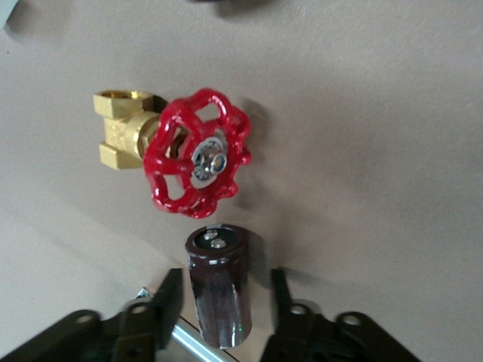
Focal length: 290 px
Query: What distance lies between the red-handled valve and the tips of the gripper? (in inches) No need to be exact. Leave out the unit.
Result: 4
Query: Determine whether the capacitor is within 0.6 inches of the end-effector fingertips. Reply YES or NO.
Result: NO.
